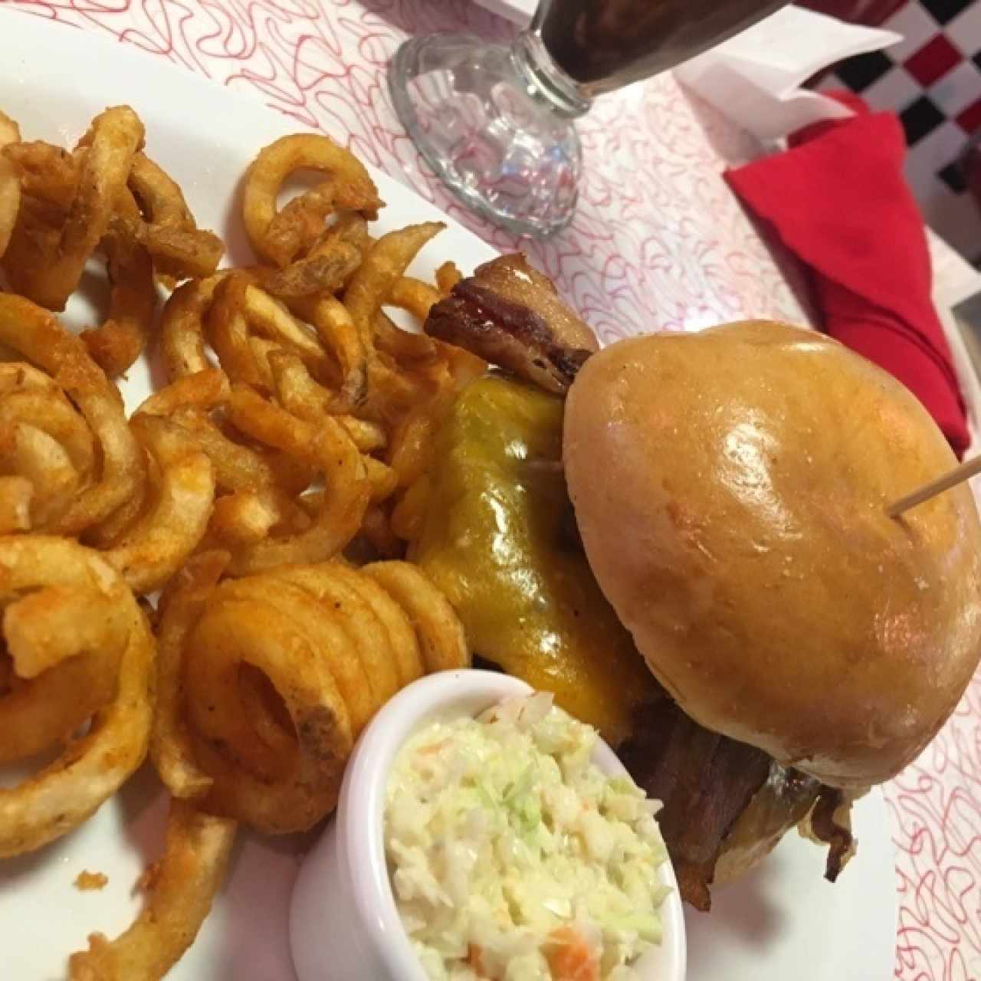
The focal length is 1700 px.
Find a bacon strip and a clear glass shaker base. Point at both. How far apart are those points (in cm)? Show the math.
Bacon strip: pixel (725, 798), depth ≈ 36.8 cm
Clear glass shaker base: pixel (489, 130), depth ≈ 50.2 cm
Offset in the image plane ≈ 18.0 cm
Depth offset = 50.2 - 36.8 = 13.4 cm
Distance = √(offset in the image plane² + depth offset²) = √(18.0² + 13.4²) = 22.4 cm
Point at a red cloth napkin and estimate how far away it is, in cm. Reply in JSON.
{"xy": [864, 249], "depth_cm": 61.9}
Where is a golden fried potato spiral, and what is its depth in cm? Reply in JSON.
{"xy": [287, 680], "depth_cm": 30.3}
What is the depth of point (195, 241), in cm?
34.8
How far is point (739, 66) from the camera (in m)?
0.614
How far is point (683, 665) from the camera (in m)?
0.341
